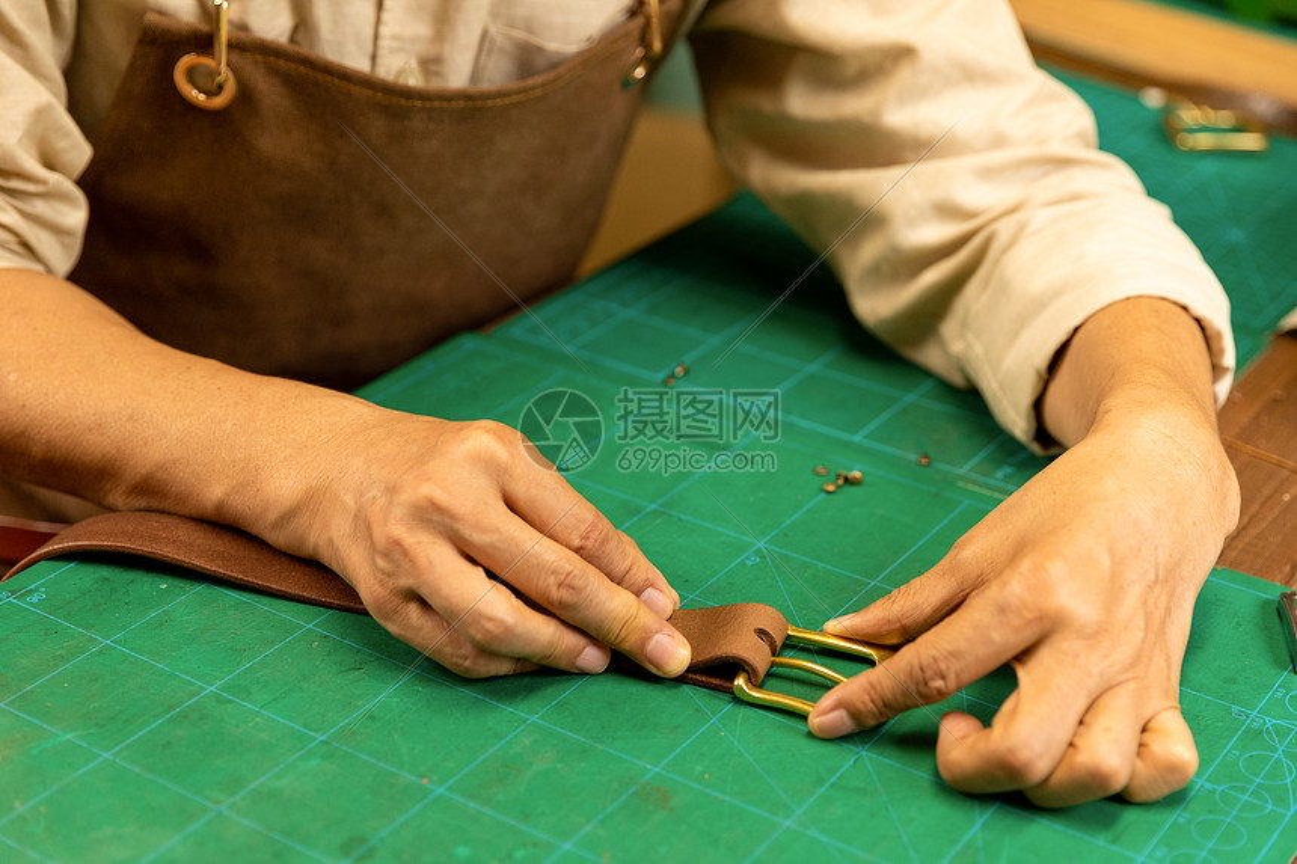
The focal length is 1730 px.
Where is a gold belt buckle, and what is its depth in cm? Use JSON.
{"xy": [807, 667], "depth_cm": 47.1}
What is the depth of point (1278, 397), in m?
0.623
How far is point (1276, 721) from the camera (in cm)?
46.5
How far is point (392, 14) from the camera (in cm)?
58.4
